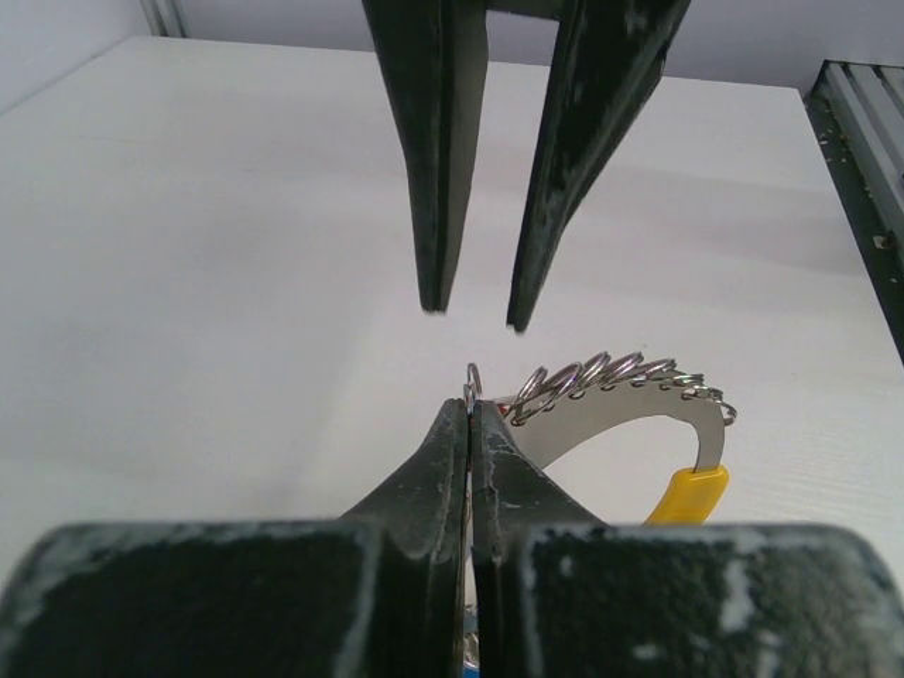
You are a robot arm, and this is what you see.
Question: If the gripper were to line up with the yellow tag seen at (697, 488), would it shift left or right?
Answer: I'd say right.

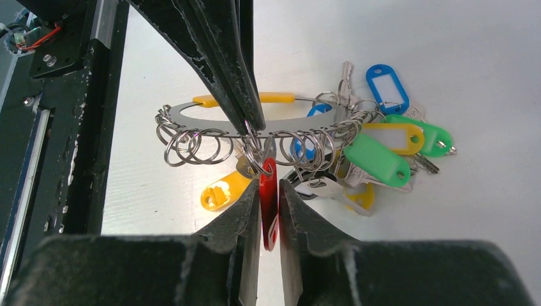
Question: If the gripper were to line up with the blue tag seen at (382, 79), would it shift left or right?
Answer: I'd say right.

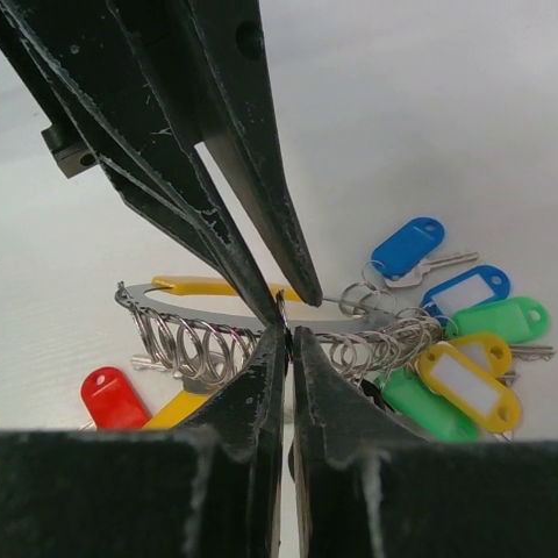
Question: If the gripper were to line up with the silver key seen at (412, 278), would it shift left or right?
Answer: I'd say right.

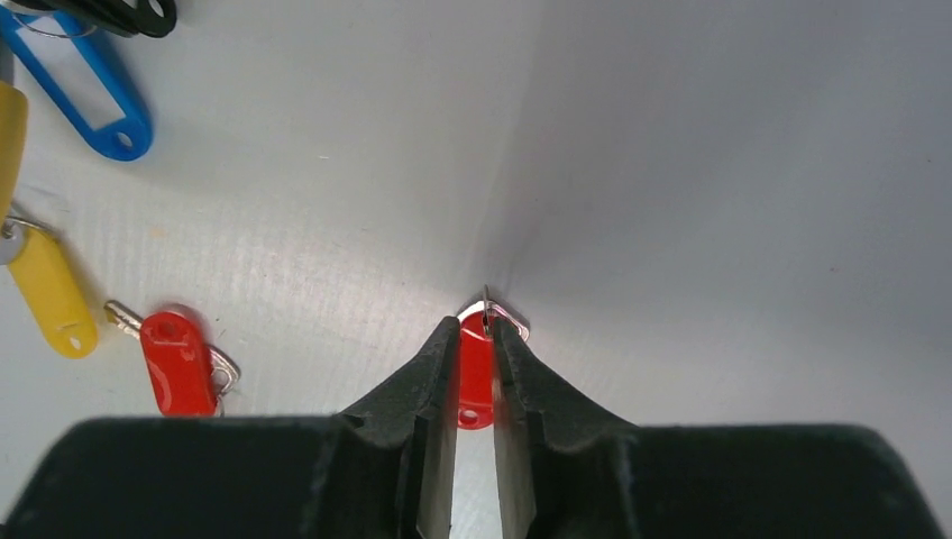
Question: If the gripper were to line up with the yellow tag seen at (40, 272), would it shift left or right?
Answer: I'd say left.

